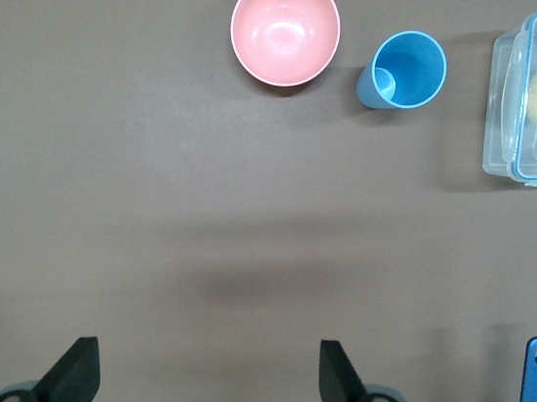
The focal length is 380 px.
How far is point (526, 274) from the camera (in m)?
0.55
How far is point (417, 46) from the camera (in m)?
0.43
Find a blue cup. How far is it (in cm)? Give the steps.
Location: (405, 69)
Edges: (401, 32), (401, 108)
Size in the image = 108 - 32 = 76 px
Actual size ≈ 9.5 cm
Distance = focal length × actual size / size in the image = 380 × 9.5 / 76 = 47.5 cm
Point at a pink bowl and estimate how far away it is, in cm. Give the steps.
Location: (285, 30)
Edges: (230, 32), (340, 32)
Size in the image = 340 - 230 = 110 px
Actual size ≈ 13.6 cm
Distance = focal length × actual size / size in the image = 380 × 13.6 / 110 = 47.0 cm
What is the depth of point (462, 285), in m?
0.56
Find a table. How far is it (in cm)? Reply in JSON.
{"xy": [207, 356], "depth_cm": 57.4}
